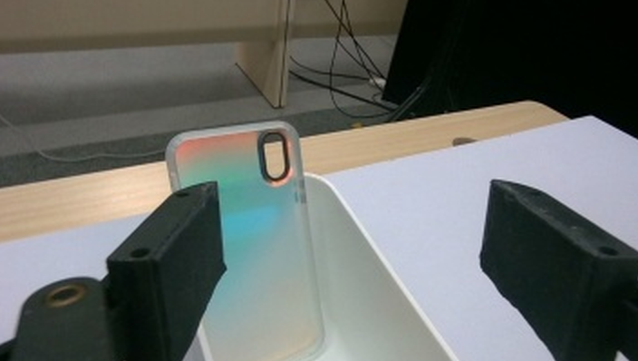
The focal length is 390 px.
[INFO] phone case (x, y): (251, 251)
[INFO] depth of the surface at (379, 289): 20cm
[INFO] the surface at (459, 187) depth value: 41cm
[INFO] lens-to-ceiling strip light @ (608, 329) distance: Can't see any ceiling strip light
